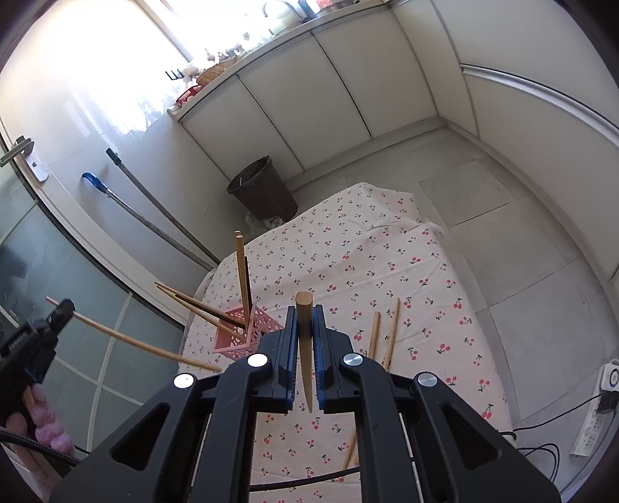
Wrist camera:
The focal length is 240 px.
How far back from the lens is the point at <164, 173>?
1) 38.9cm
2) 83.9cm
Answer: 2)
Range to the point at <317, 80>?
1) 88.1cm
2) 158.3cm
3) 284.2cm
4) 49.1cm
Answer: 1)
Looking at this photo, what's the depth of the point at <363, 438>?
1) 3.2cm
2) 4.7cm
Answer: 2)
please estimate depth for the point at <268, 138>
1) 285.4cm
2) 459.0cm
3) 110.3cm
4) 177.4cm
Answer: 3)
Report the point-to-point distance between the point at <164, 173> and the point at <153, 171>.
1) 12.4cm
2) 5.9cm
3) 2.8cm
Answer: 2)
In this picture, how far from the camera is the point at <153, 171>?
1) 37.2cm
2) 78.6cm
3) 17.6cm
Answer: 2)
